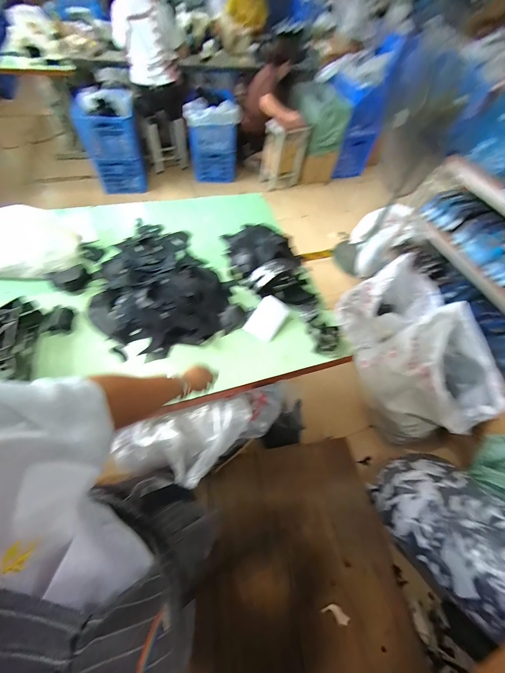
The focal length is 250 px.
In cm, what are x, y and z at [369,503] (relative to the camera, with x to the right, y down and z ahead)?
(58.2, 82.7, 125.3)

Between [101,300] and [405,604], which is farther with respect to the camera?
[405,604]

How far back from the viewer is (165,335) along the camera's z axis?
2.752 ft

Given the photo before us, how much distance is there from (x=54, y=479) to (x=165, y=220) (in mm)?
1262

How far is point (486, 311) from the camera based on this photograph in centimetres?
136.8

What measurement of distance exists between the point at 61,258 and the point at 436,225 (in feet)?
5.934

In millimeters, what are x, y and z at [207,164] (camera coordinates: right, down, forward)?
(-432, -1651, 2427)

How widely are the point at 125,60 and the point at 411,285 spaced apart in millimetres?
2585

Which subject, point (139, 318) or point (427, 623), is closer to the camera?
point (139, 318)

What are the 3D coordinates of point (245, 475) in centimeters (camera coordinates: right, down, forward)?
(-3.4, 68.9, 124.8)

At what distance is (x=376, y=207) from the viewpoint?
2033 mm

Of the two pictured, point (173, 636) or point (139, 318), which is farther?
point (139, 318)

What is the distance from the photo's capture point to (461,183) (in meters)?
1.256

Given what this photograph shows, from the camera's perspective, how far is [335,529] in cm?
118.1

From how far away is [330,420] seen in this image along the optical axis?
1558 millimetres

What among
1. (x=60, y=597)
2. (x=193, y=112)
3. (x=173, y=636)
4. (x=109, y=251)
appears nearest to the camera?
(x=60, y=597)

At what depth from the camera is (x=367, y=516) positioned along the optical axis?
121.7cm

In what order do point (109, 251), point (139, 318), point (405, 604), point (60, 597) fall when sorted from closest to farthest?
point (60, 597)
point (139, 318)
point (109, 251)
point (405, 604)

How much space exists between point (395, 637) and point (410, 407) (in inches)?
36.60

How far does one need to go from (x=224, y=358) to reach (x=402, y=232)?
1.607 m

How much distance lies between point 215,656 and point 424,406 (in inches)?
57.06

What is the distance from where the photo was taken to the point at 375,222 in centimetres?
204.0

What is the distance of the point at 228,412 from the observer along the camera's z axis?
0.788 metres
